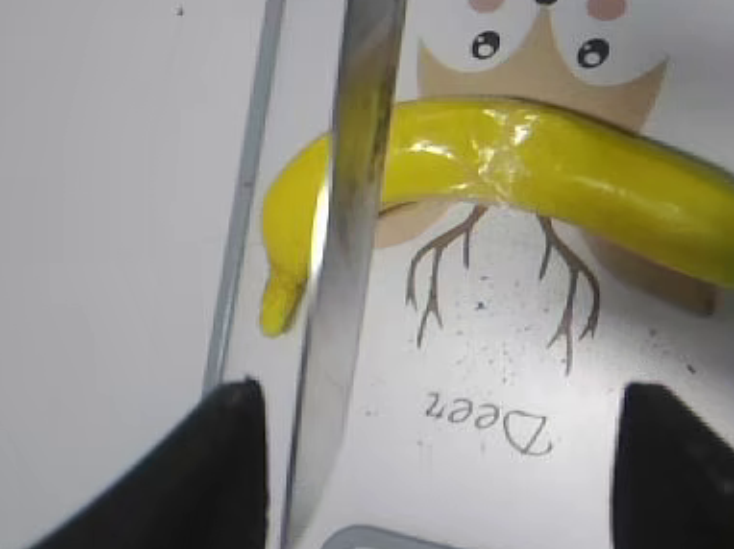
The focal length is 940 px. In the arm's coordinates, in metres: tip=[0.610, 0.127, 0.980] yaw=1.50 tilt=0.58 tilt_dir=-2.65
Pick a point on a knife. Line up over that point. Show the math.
Knife: at (312, 419)
Going straight down, the gripper lands at: (633, 380)
Gap right in the image ≈ -0.114 m
Gap up in the image ≈ -0.018 m
Image right, in the arm's axes = (cos(yaw), sin(yaw)) = (cos(1.50), sin(1.50)) = (0.071, 0.997)
Image up, in the arm's axes = (-sin(yaw), cos(yaw)) = (-0.997, 0.071)
Move = gap right × image right + gap up × image up = -0.114 × (0.071, 0.997) + (-0.018) × (-0.997, 0.071) = (0.010, -0.115) m
Target = tip + move = (0.610, 0.127) + (0.010, -0.115) = (0.620, 0.012) m
Distance to move = √(0.010² + (-0.115)²) = 0.115 m
Lined up before the move (within 0.02 m)? 0.115 ≥ 0.02, so no
